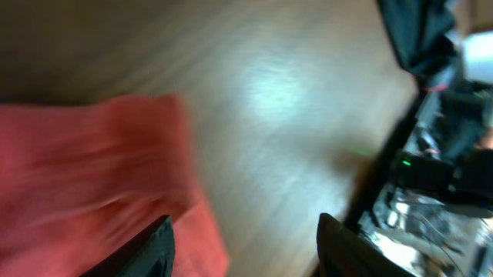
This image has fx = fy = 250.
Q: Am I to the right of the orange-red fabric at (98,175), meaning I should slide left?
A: Yes
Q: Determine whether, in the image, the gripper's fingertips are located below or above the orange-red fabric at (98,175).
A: Below
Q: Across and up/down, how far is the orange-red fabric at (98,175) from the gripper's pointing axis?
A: 9.8 centimeters left, 2.2 centimeters down
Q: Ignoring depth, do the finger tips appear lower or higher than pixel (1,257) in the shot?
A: Higher
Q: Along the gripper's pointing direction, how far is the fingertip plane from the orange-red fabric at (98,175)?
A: 6.6 centimeters
